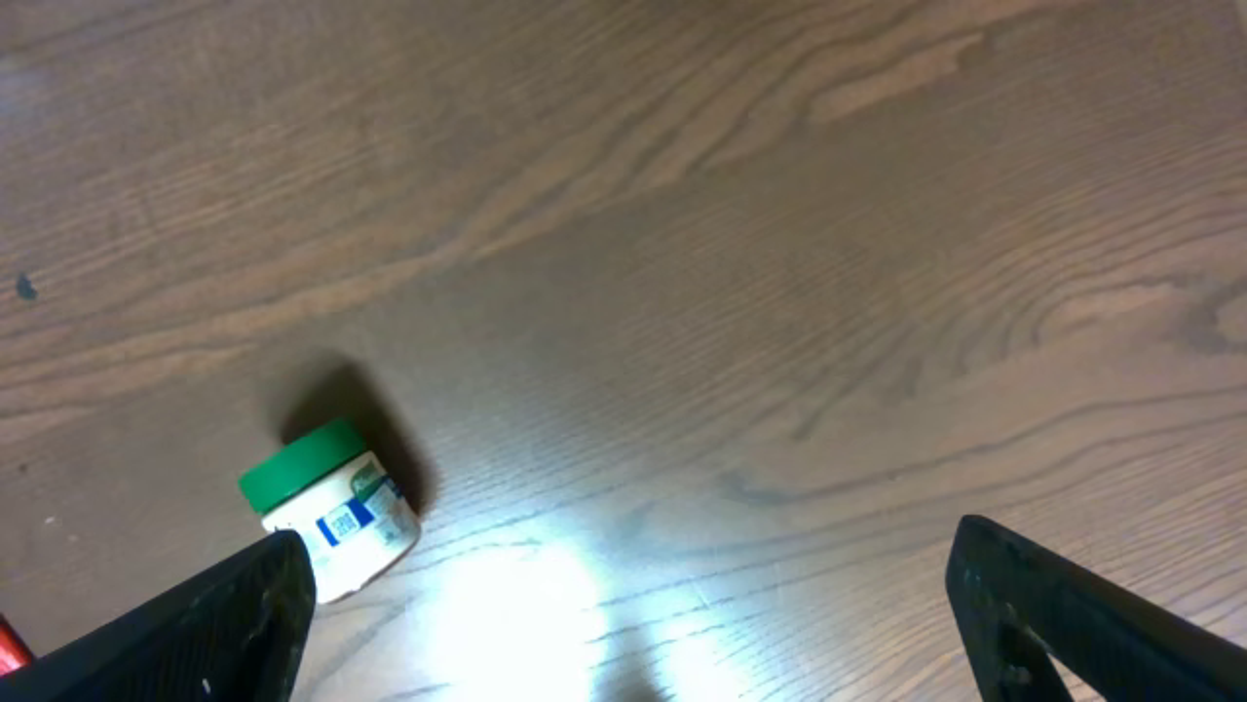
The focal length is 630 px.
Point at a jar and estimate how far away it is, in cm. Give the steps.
Pixel: (322, 494)
Edges: (287, 447), (379, 574)
Apparent span = sqrt((379 - 287)**2 + (574 - 447)**2) = 157 px
Physical span ~ 8.2 cm
Distance from the camera = focal length * physical span / apparent span = 630 * 8.2 / 157 = 32.9 cm
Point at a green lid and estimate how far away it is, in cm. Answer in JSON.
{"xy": [269, 484], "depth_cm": 32.5}
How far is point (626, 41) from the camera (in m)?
0.380
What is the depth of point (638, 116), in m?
0.384
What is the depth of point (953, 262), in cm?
39.7
